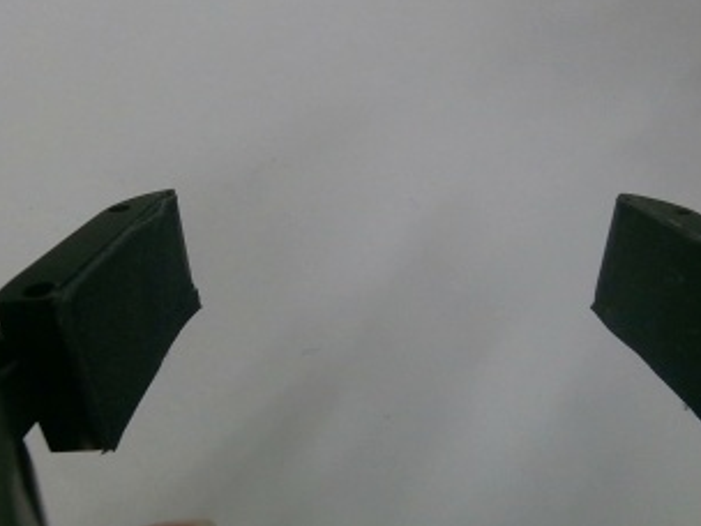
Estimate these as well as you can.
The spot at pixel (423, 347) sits 163 millimetres from the camera.
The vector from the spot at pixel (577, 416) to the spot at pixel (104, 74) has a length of 222 millimetres.
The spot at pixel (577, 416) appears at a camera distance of 154 millimetres.
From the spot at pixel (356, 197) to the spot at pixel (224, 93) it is 74 millimetres.
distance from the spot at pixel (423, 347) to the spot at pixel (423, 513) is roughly 49 millimetres
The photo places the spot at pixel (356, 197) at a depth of 188 millimetres.
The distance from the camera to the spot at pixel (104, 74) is 210 millimetres.
